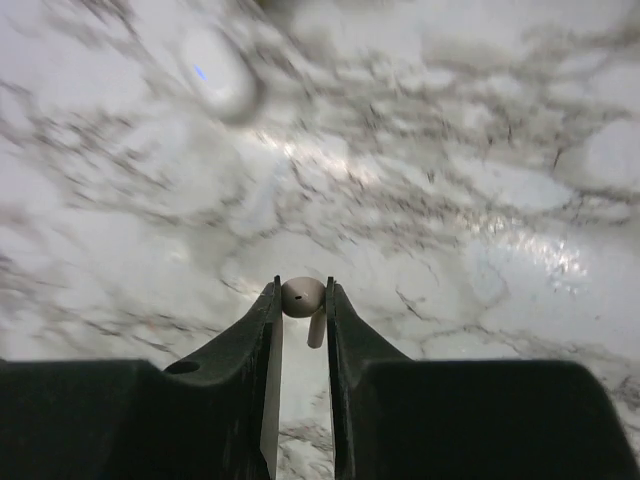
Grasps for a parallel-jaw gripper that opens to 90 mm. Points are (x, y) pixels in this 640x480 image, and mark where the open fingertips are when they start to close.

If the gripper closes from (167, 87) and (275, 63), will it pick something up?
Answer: Yes

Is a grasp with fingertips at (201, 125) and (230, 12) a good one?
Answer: No

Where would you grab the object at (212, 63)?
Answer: [[180, 93], [254, 46]]

